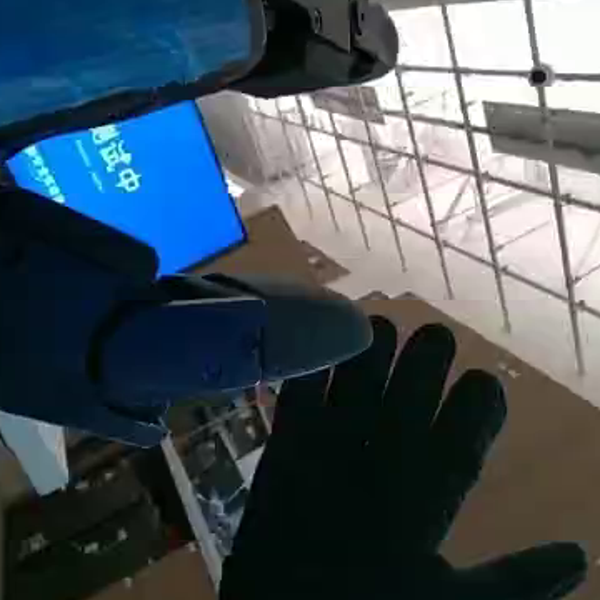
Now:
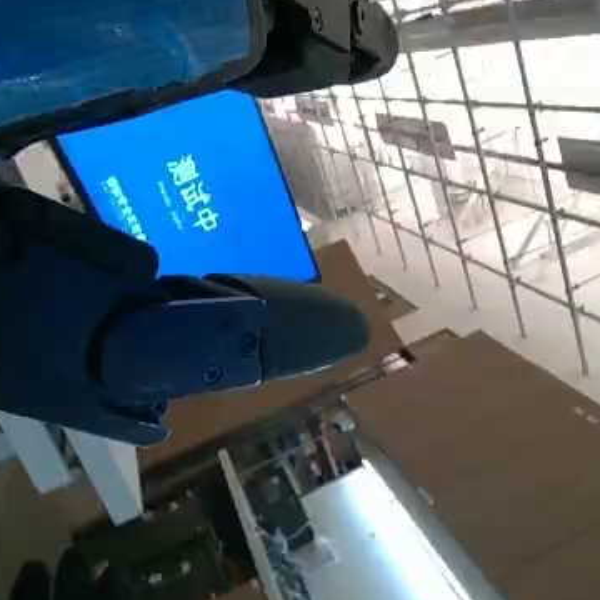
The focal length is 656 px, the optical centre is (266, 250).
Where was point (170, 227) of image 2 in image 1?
[90, 188]
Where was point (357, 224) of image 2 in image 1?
[289, 189]
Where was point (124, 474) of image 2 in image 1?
[50, 446]
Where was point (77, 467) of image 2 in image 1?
out of view
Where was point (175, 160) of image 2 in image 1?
hidden
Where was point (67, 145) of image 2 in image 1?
out of view
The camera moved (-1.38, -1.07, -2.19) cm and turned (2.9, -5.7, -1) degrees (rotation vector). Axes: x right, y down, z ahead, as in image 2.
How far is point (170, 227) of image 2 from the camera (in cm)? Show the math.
Same point in image 1: (90, 188)
Lens distortion: small
Without the rotation = (90, 188) rotated by (-2.9, 5.7, 1) degrees = (160, 220)
Shift in x = 160 - 170 = -10 px
Pixels from centre = 160 - 266 = -106 px
Depth = (focal length * move right - pixels from centre * move ahead) / shift = (656 * (-1.38) - (-106) * (-2.19)) / (-10) = (-905.28 - 232.14) / (-10) = -1137.42 / (-10) = 113.7 cm
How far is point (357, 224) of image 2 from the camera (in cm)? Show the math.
Same point in image 1: (289, 189)
Lens distortion: small
Without the rotation = (289, 189) rotated by (-2.9, 5.7, 1) degrees = (355, 223)
Shift in x = 355 - 357 = -2 px, too small to triangulate
Depth by eye: about 568.5 cm
